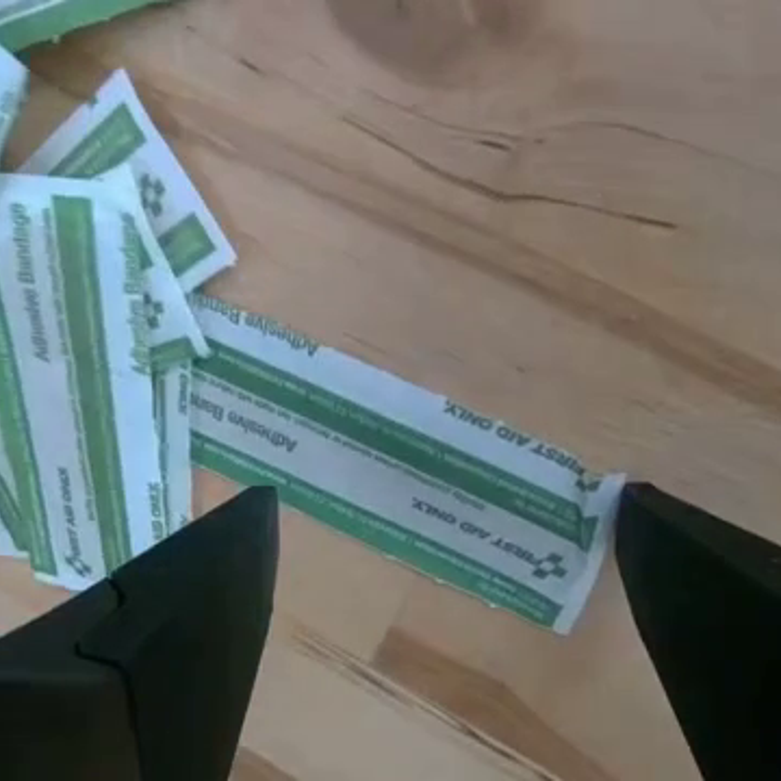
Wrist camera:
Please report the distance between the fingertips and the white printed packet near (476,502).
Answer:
16 millimeters
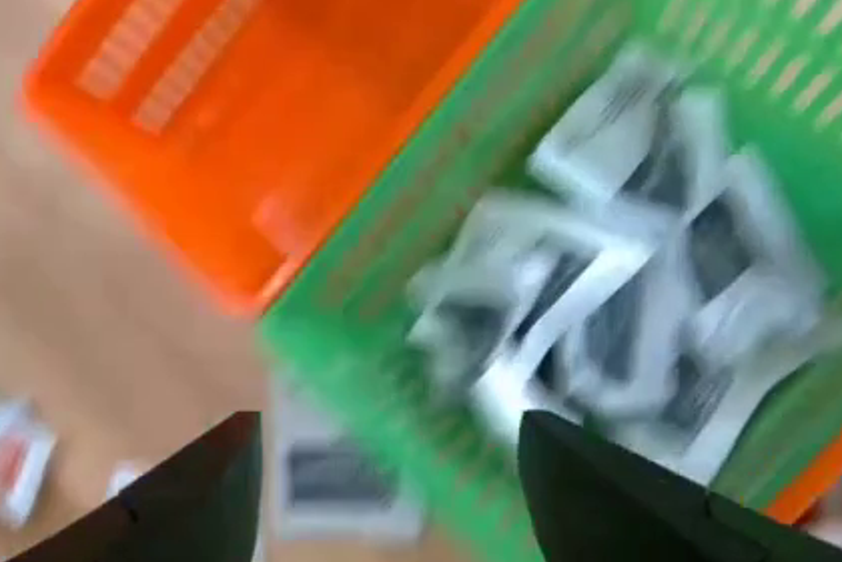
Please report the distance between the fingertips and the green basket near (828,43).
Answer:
143 millimeters
